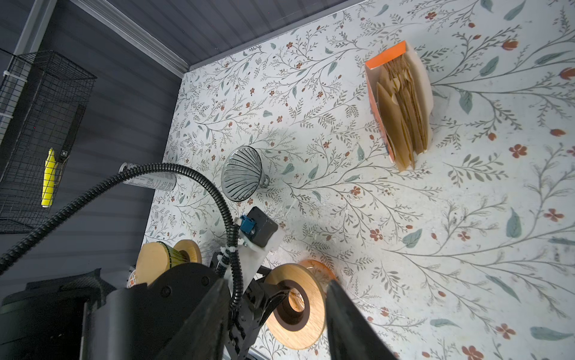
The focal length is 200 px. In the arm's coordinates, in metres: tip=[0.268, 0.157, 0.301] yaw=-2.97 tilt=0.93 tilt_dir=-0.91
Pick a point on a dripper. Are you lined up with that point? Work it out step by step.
Dripper: pixel (241, 172)
Where the gripper would land if it went straight down: (370, 258)
Offset right in the image: about -0.240 m
Offset up in the image: about 0.166 m
Image right, in the arm's axes = (cos(yaw), sin(yaw)) = (cos(-2.97), sin(-2.97)) = (-0.985, -0.171)
Image up, in the arm's axes = (-sin(yaw), cos(yaw)) = (0.171, -0.985)
Move = offset right * image right + offset up * image up = -0.240 * (-0.985, -0.171) + 0.166 * (0.171, -0.985) = (0.265, -0.122) m
Target = tip + move = (0.268, 0.157) + (0.265, -0.122) = (0.533, 0.035) m
Length of the move = sqrt(0.265^2 + (-0.122)^2) = 0.292 m
Lined up (within 0.02 m)? 0.292 >= 0.02, so no
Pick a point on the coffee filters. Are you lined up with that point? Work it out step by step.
Coffee filters: pixel (401, 115)
Where the gripper would land if it went straight down: (370, 258)
Offset right in the image: about 0.077 m
Offset up in the image: about 0.175 m
Image right, in the arm's axes = (cos(yaw), sin(yaw)) = (cos(-2.97), sin(-2.97)) = (-0.985, -0.171)
Image up, in the arm's axes = (-sin(yaw), cos(yaw)) = (0.171, -0.985)
Move = offset right * image right + offset up * image up = 0.077 * (-0.985, -0.171) + 0.175 * (0.171, -0.985) = (-0.046, -0.186) m
Target = tip + move = (0.268, 0.157) + (-0.046, -0.186) = (0.222, -0.029) m
Length of the move = sqrt((-0.046)^2 + (-0.186)^2) = 0.192 m
Lined up (within 0.02 m)? 0.192 >= 0.02, so no
